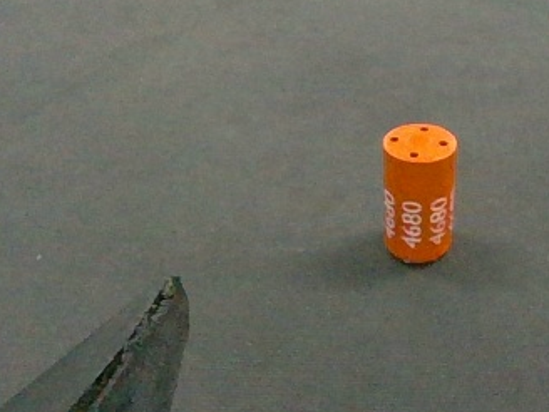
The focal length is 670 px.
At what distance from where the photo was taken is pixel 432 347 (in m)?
0.36

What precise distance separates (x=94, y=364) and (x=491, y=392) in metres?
0.29

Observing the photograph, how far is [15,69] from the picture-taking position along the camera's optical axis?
0.75 m

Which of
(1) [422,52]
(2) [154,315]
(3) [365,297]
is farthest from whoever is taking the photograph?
(1) [422,52]

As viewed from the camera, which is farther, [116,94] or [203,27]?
[203,27]

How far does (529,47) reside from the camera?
0.71 m

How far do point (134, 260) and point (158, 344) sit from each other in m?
0.37

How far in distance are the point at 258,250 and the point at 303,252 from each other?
0.098 ft

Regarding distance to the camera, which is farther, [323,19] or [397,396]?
[323,19]

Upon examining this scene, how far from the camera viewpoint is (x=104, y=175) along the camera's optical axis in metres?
0.55

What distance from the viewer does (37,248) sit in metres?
0.47

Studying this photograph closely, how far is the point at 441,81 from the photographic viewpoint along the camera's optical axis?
2.141 ft

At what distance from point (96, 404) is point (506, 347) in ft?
1.04

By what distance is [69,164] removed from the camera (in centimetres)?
56.7

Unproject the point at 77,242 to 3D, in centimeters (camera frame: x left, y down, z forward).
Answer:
(13.1, 2.3, 47.6)

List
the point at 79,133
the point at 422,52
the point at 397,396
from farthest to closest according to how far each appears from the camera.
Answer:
the point at 422,52 → the point at 79,133 → the point at 397,396

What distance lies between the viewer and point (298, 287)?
41.2 cm

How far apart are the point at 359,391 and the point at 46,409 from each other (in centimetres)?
28.6

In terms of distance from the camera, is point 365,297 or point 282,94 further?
point 282,94

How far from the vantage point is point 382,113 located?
1.976 feet

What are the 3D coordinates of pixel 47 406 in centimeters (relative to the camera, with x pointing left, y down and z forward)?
(2.4, 2.1, 7.7)

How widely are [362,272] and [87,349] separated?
0.34 metres

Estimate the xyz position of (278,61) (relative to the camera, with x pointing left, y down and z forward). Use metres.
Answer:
(-0.005, -0.156, 0.721)
